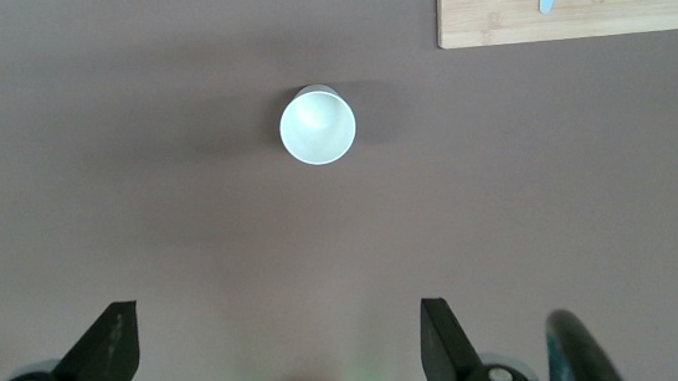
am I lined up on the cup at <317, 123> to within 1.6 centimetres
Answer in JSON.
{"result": false}

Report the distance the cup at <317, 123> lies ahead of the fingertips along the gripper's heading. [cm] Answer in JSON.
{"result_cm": 40.3}

